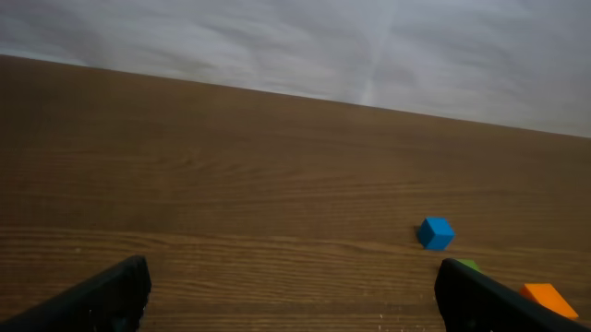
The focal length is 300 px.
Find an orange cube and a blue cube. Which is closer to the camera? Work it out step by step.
Orange cube: at (540, 293), depth ~ 23.3 cm
Blue cube: at (436, 234), depth ~ 33.8 cm
Depths: 23.3 < 33.8
Closer to the camera: orange cube
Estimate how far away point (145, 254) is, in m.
0.277
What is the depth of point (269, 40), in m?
0.567
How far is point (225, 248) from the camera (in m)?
0.300
